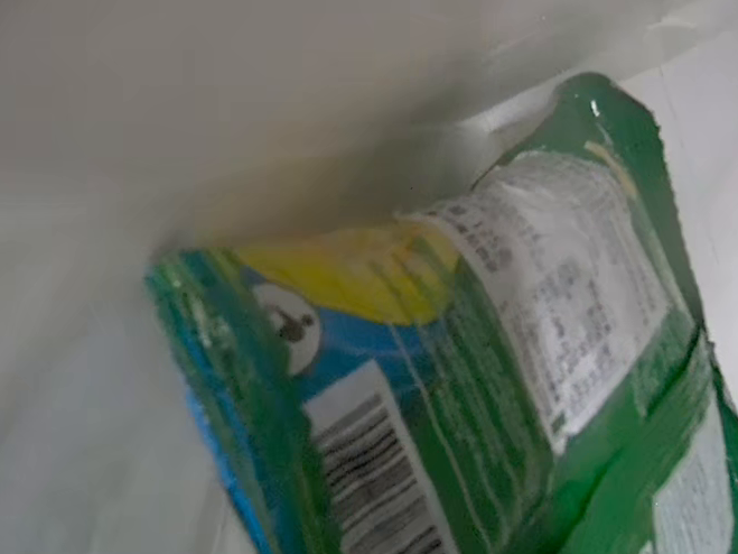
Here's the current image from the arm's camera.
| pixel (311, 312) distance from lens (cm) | 9 |
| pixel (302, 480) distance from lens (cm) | 8 |
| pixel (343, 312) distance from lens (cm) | 9 |
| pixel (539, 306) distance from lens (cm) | 11 |
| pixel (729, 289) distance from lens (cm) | 22 |
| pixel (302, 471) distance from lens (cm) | 8 |
